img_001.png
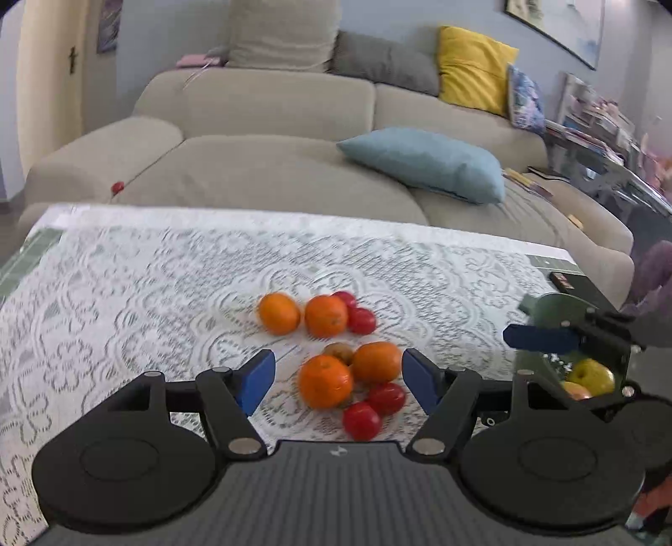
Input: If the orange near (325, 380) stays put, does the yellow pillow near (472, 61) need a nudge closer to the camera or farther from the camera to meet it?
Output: closer
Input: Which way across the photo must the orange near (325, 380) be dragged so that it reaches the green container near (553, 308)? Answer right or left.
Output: right
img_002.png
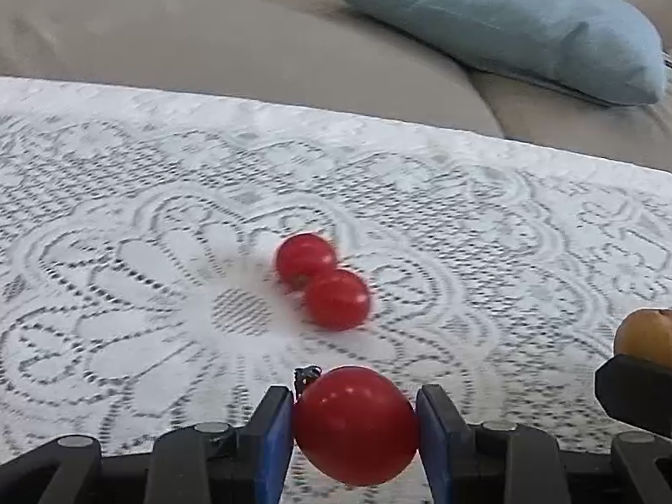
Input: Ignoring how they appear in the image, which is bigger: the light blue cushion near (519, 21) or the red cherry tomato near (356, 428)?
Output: the light blue cushion
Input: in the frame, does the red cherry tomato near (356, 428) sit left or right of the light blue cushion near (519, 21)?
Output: left
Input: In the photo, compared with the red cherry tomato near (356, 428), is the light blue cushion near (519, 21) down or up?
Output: up
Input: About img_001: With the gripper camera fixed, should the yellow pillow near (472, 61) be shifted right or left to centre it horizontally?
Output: left
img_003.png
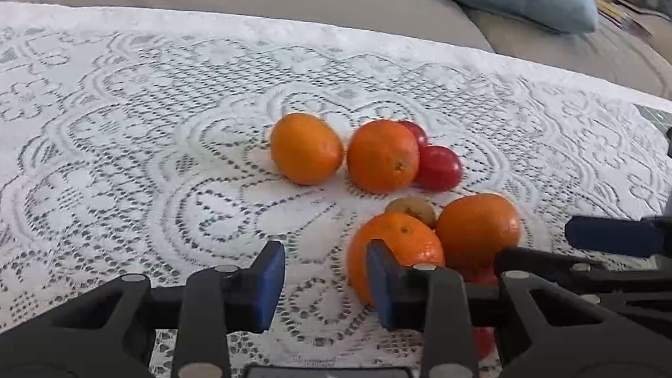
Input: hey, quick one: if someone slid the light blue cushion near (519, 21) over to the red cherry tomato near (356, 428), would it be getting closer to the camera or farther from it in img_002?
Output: closer
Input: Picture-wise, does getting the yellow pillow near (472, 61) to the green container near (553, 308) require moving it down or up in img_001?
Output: down
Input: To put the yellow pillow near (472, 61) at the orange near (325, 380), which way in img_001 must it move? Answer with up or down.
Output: down
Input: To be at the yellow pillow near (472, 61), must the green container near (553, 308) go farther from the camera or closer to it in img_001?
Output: farther
